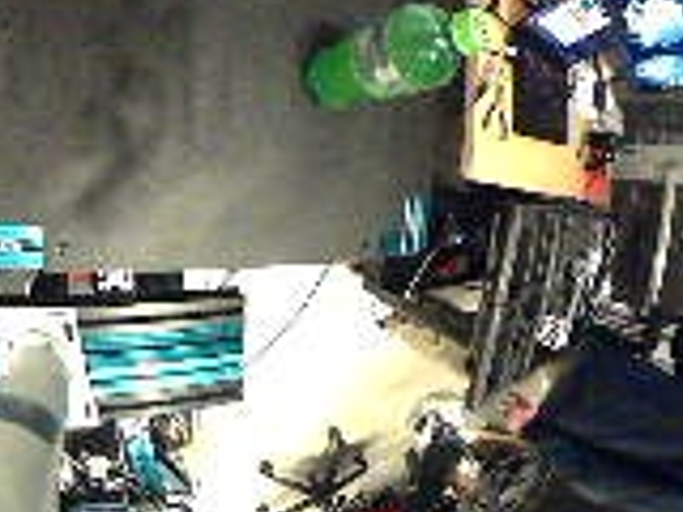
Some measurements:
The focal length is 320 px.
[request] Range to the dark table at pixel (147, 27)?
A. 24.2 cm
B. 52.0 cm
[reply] A
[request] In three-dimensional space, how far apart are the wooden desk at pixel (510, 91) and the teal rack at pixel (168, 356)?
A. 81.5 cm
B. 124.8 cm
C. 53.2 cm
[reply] A
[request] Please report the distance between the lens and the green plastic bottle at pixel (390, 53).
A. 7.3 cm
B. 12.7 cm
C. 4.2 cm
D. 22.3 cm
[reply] D
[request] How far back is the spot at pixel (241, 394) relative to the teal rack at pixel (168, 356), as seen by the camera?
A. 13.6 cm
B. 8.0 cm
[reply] B
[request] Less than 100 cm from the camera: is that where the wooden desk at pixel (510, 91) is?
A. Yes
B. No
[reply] A
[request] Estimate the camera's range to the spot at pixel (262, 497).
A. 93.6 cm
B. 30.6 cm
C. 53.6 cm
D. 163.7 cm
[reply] D
